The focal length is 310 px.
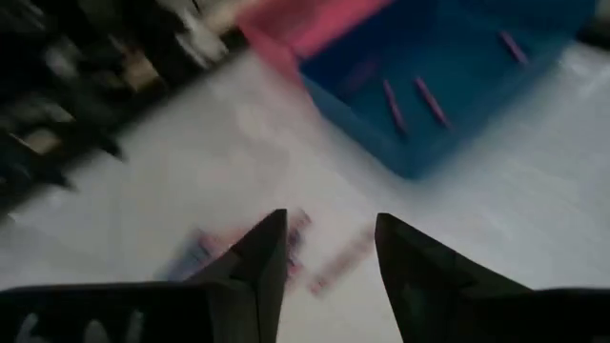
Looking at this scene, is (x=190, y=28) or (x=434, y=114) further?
(x=190, y=28)

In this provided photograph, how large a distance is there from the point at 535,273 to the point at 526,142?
0.126 m

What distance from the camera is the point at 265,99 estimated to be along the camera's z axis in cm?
42.9

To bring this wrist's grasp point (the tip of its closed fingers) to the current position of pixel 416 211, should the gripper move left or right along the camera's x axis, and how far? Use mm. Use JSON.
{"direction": "right", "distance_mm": 93}

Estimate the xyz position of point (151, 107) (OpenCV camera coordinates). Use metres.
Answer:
(-0.253, -0.106, 0.494)

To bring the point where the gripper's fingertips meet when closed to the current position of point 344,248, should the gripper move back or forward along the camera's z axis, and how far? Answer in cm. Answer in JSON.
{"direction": "forward", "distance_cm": 18.7}

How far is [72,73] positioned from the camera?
27.7 centimetres

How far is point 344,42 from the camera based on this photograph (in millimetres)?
369

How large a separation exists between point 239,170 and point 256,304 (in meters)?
0.330

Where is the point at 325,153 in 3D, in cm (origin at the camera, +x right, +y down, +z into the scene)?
(2.0, -2.2, 35.6)

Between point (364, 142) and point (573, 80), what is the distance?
223 mm

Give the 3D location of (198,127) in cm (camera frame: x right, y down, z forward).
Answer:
(-15.4, -6.4, 43.4)

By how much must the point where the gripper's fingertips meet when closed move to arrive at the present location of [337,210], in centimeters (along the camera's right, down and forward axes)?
(2.1, 2.1, 21.3)

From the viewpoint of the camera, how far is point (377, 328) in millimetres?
243

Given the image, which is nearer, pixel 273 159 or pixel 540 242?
pixel 540 242

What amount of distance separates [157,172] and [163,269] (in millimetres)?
137

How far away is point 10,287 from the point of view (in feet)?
1.187

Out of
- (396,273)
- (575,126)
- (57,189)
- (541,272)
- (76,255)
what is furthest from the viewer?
(57,189)

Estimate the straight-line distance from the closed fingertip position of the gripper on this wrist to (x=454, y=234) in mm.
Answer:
205

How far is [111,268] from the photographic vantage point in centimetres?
34.2

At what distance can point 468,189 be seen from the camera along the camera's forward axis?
0.941ft

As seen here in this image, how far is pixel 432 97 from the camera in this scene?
0.350m

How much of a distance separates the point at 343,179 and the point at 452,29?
25.5 cm

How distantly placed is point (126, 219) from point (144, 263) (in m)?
0.072

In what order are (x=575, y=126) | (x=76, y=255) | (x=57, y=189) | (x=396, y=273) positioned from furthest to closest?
(x=57, y=189) → (x=76, y=255) → (x=575, y=126) → (x=396, y=273)

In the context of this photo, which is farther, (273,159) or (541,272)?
(273,159)

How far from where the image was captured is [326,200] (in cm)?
33.2
